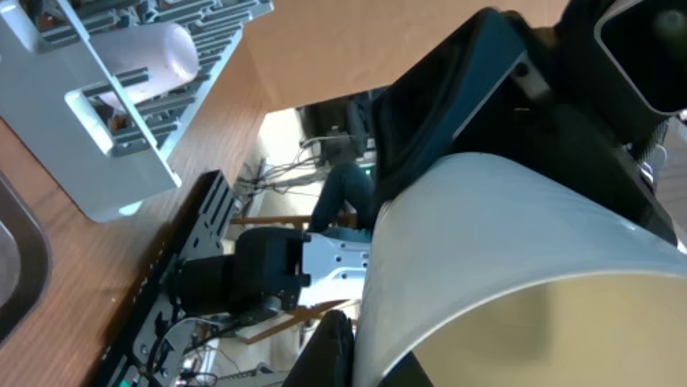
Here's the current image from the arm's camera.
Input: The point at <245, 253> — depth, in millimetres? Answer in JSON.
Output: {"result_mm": 454}
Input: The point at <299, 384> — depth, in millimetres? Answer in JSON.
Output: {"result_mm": 66}
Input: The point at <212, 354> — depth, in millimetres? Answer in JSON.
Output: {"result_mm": 1977}
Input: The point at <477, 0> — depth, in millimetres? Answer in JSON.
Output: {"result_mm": 794}
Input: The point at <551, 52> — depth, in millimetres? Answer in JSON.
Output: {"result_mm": 170}
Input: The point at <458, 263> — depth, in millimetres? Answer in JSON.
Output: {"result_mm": 75}
